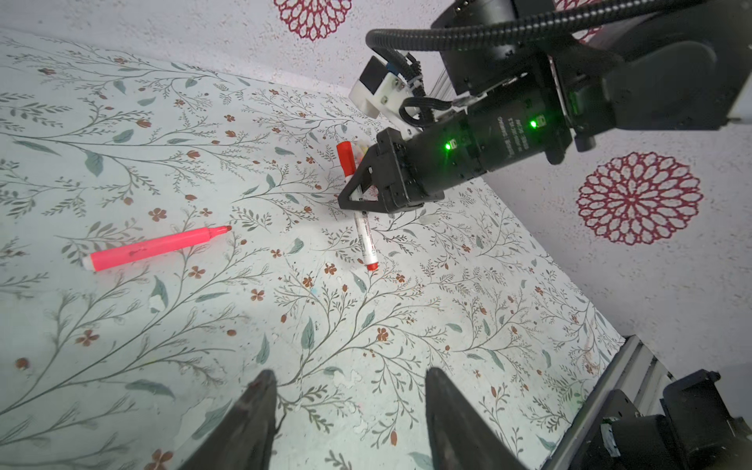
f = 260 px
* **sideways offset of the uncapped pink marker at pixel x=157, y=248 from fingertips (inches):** left by 7.3
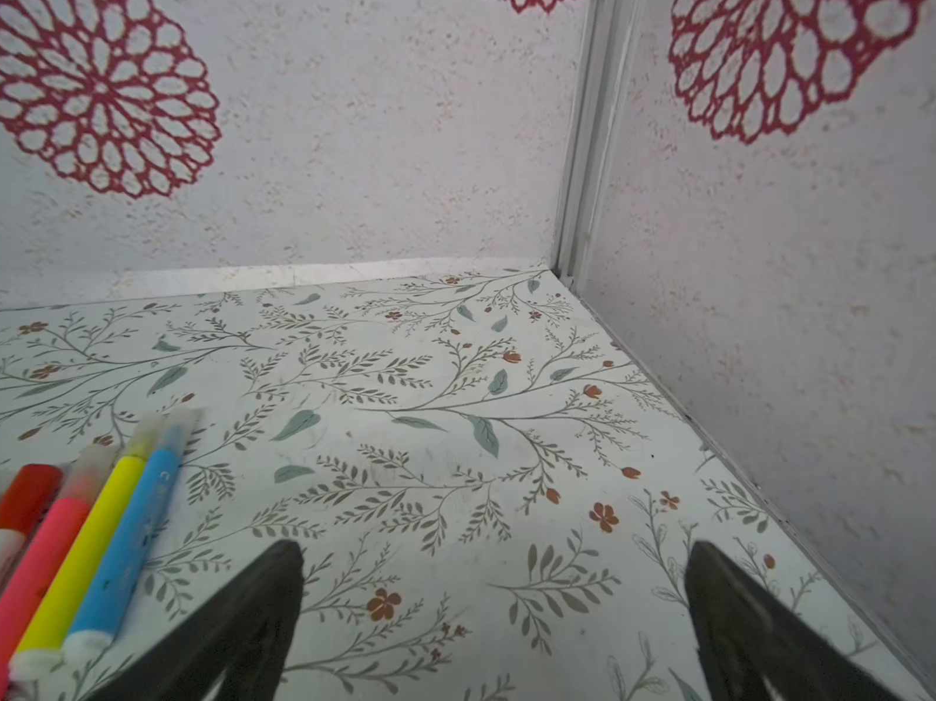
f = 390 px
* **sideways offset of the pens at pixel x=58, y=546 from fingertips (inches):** left by 8.2
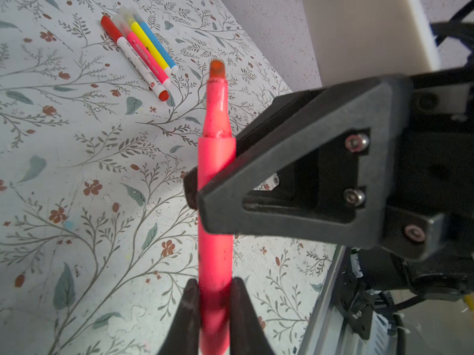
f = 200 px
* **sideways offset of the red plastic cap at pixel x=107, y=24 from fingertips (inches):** left by 6.2
